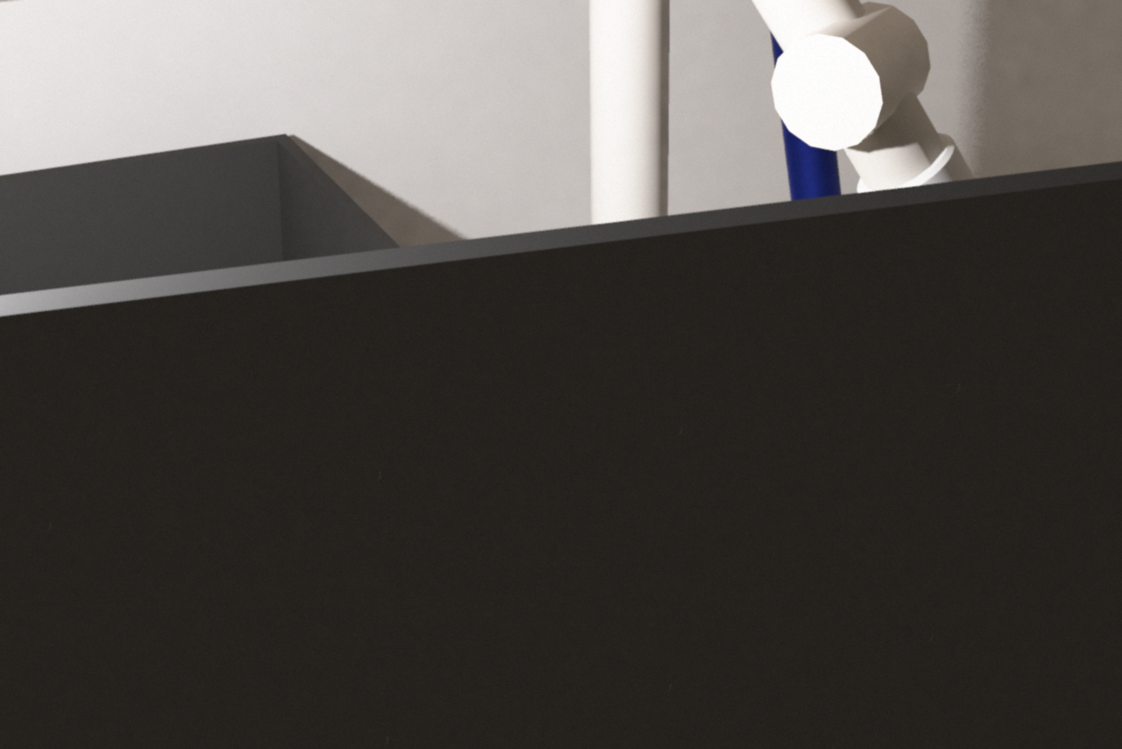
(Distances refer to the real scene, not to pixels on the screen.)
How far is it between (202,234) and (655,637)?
1.01 meters

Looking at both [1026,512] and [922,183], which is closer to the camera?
[1026,512]

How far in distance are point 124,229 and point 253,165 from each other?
12.9cm

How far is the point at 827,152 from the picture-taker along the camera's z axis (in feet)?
5.47

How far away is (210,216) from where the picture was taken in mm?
1935

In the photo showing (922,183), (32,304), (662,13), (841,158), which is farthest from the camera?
(841,158)

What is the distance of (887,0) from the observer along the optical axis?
2.12m

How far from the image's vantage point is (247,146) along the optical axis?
1.92m

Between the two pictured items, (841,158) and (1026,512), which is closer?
(1026,512)

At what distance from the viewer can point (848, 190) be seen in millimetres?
2201

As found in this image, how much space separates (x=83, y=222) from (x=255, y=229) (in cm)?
15.9

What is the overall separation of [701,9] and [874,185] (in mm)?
741

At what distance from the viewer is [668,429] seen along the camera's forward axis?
3.227 ft

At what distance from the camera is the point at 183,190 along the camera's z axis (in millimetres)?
1913

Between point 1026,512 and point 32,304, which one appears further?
point 1026,512

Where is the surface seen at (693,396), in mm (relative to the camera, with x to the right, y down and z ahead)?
(60, 10, 980)

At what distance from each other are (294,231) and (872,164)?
73.3cm

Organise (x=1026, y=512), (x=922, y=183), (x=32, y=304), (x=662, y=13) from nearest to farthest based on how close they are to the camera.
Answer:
(x=32, y=304) < (x=1026, y=512) < (x=922, y=183) < (x=662, y=13)

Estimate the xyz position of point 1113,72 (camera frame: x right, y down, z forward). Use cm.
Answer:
(57.6, -31.5, 224.4)

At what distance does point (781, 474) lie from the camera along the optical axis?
1016mm

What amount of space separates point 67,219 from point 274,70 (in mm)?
232

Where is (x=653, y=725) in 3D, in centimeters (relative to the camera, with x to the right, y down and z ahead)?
(4.5, 17.2, 105.7)

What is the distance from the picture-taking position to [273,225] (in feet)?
6.45
